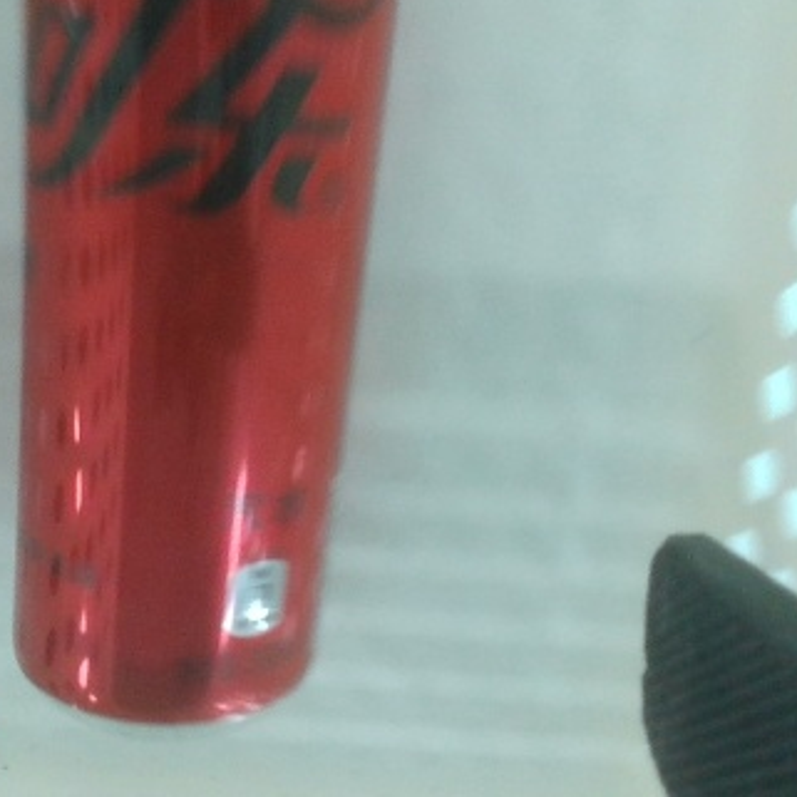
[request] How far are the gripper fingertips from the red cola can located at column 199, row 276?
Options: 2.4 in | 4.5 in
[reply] 2.4 in
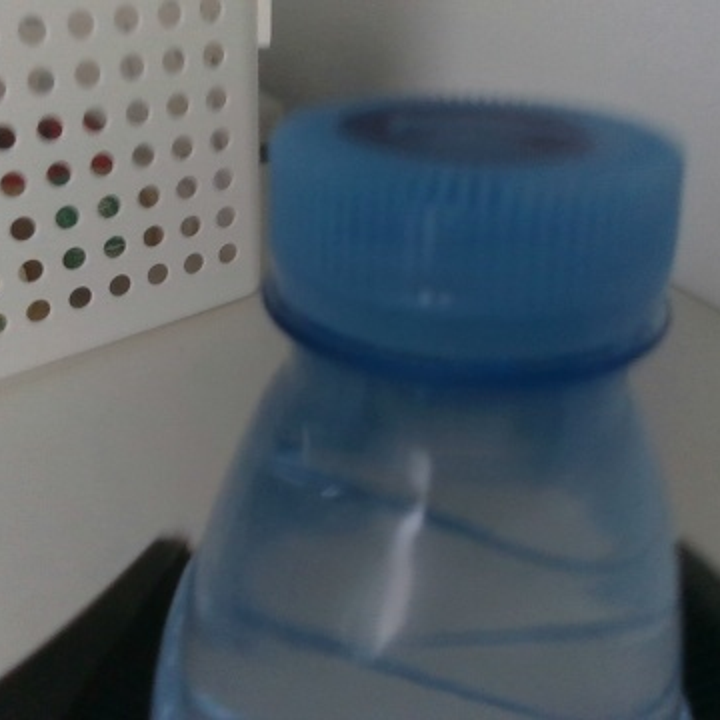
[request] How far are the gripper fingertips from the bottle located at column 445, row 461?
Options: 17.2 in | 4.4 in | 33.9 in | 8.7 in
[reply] 8.7 in
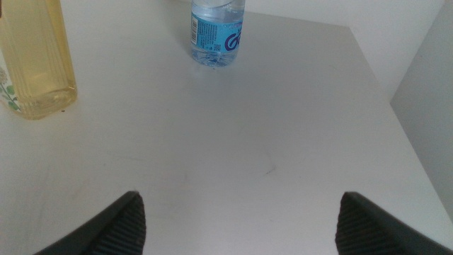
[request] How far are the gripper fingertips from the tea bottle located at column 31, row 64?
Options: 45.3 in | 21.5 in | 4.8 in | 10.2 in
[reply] 10.2 in
